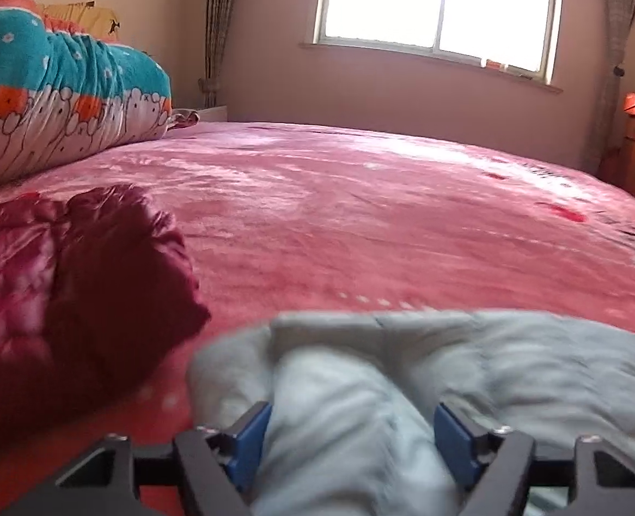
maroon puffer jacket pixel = (32, 305)
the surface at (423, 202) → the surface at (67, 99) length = 67 centimeters
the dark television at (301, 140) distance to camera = Not found
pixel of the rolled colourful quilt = (48, 93)
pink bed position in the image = (386, 207)
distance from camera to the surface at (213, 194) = 50 centimeters
